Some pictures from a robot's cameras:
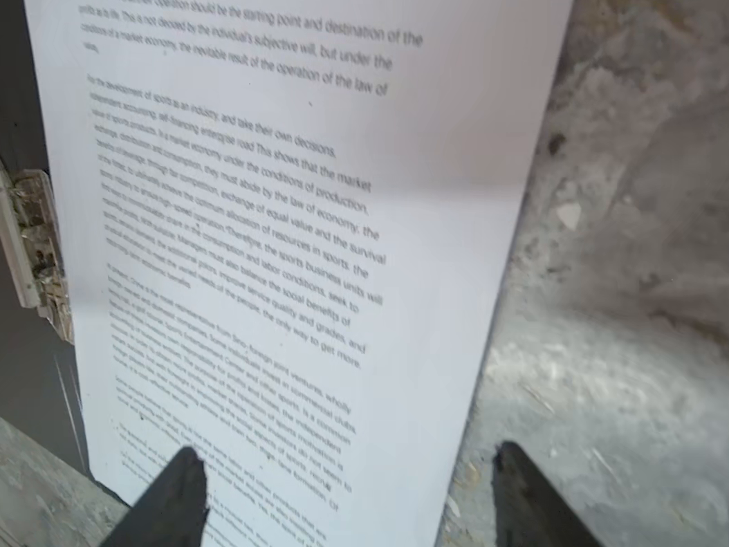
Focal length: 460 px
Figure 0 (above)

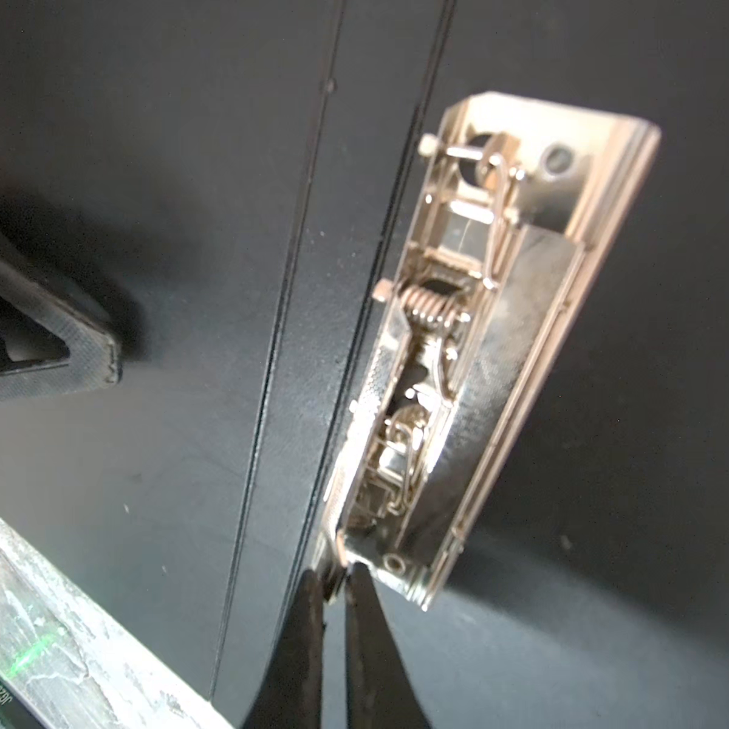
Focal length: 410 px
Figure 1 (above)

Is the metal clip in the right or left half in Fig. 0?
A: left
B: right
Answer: A: left
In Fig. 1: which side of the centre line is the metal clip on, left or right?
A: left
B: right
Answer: B: right
